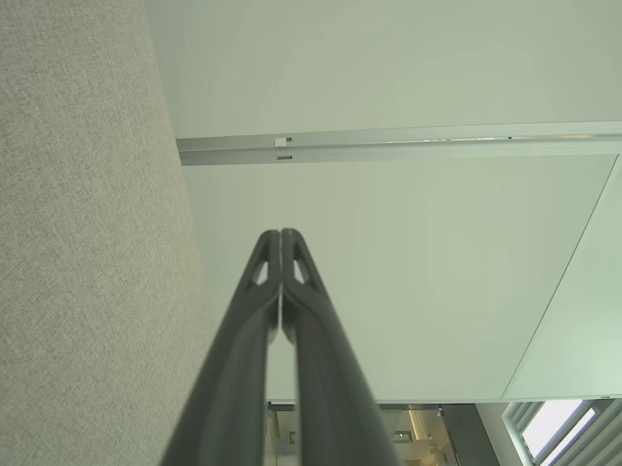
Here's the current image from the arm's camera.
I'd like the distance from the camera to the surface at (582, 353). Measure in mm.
The surface at (582, 353) sits about 1085 mm away.
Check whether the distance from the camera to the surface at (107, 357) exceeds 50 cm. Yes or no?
No.
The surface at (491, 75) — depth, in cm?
67.4 cm, roughly.
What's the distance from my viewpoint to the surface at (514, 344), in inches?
It's 41.8 in away.
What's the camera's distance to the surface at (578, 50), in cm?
Somewhere near 66.2 cm.
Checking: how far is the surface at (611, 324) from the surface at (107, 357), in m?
It comes to 1.256 m.
